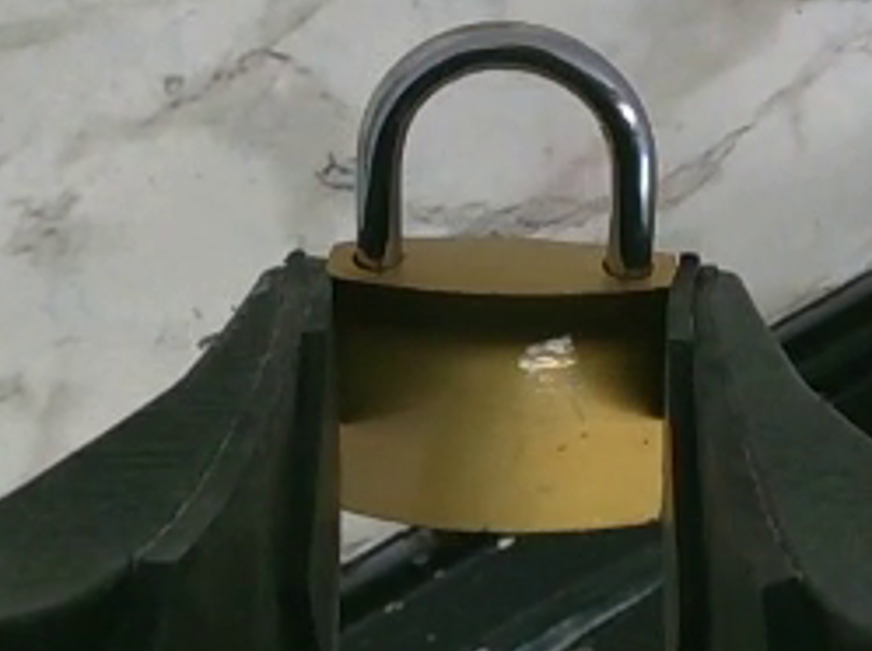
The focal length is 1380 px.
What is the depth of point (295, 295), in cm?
13.1
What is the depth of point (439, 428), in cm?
14.6
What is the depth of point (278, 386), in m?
0.106
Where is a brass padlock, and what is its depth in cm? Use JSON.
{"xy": [492, 355], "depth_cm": 14.3}
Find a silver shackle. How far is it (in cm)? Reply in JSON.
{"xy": [492, 47], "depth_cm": 14.0}
